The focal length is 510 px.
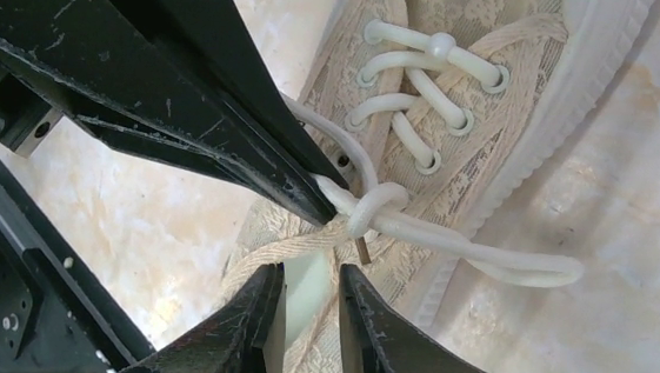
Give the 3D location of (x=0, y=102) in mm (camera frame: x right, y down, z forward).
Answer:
(-95, -24, 144)

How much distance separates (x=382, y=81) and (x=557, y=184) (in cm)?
7.7

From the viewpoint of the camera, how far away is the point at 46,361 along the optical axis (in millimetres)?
389

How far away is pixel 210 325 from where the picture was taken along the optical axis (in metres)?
0.094

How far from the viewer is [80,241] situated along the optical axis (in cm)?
37.0

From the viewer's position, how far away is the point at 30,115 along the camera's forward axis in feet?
0.492

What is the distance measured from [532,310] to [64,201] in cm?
34.1

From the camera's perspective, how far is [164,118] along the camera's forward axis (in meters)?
0.115

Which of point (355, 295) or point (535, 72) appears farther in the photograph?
point (535, 72)

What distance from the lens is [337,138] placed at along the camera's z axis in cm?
16.7

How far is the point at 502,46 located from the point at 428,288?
8.8 cm

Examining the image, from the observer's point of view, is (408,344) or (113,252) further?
(113,252)

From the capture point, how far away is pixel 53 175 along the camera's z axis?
39.3 cm

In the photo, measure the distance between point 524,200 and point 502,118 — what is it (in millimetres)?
56

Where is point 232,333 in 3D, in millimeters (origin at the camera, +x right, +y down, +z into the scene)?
(-17, 26, 89)

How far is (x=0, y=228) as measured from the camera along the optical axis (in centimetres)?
43.7

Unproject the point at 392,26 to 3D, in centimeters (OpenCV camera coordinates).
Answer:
(2.0, -5.2, 16.9)

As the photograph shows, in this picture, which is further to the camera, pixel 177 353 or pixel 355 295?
pixel 355 295

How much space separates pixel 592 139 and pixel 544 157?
23mm

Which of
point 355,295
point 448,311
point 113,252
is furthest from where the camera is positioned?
point 113,252

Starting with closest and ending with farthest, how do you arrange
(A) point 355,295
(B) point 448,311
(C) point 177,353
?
(C) point 177,353 → (A) point 355,295 → (B) point 448,311

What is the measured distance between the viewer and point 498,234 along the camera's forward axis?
0.202 m

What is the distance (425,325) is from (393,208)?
0.268 ft
